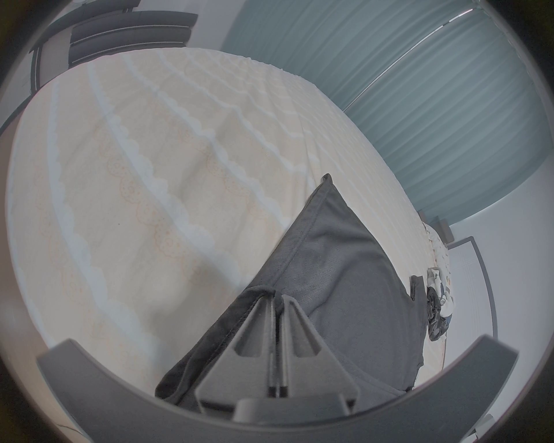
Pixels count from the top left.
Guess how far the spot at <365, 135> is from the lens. Maybe 1.184 metres.
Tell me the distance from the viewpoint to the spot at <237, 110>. I'd estimate 0.193 metres.
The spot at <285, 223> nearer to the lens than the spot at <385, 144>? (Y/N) Y
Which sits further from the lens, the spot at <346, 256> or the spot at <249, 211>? The more distant is the spot at <346, 256>.
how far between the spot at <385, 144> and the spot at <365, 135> Approximately 0.209 metres.
